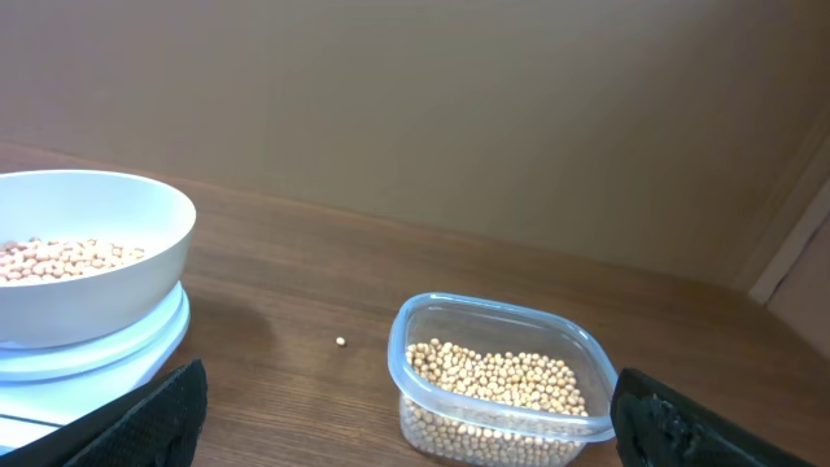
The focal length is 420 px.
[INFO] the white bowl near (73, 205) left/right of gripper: Left
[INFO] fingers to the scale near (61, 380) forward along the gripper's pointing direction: 12.3 cm
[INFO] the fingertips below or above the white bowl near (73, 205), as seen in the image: Below
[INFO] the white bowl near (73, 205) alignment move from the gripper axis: 28.1 cm to the left, 5.1 cm down
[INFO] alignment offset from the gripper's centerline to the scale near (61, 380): 21.7 cm to the left, 11.9 cm down
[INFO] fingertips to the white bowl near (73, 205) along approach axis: 24.9 cm
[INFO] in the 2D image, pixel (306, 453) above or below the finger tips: Below
